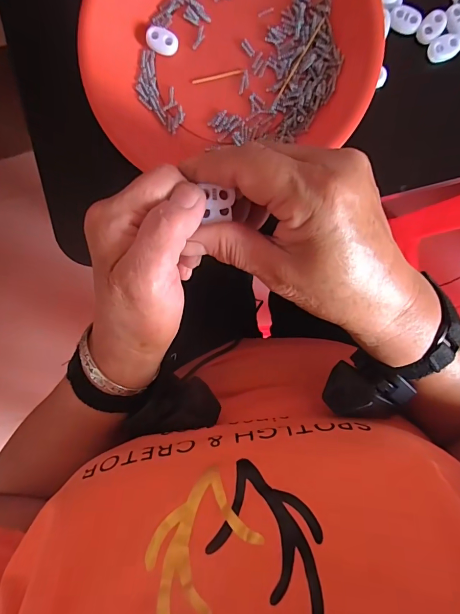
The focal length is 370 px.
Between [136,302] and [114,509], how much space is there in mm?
108

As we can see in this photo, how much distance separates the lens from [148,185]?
0.189 metres

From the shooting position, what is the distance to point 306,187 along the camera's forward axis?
164 mm

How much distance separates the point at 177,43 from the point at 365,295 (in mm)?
226

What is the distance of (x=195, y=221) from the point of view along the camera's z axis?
0.626ft

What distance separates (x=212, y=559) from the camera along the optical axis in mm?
162

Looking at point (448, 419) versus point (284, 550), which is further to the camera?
point (448, 419)

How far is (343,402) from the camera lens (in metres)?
0.231

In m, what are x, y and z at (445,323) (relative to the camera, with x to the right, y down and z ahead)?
(0.129, 0.010, 0.223)

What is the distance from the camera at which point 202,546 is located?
16.6 cm

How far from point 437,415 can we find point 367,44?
0.844 ft

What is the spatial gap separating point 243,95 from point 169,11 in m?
0.079

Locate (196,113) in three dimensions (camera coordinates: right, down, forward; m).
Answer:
(-0.024, -0.138, 0.280)

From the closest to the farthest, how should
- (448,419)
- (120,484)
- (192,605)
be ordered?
(192,605) → (120,484) → (448,419)

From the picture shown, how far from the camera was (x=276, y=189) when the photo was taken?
169mm

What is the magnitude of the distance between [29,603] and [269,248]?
19.4cm

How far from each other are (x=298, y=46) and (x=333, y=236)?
0.182 metres

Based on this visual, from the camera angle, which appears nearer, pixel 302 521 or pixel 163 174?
pixel 302 521

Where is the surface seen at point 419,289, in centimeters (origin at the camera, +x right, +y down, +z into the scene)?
(10.9, -1.0, 21.5)

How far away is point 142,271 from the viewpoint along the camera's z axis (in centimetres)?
17.7

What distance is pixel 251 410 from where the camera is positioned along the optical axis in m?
0.256

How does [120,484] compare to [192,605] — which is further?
[120,484]

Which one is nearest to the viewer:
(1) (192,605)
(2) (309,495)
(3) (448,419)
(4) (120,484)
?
(1) (192,605)
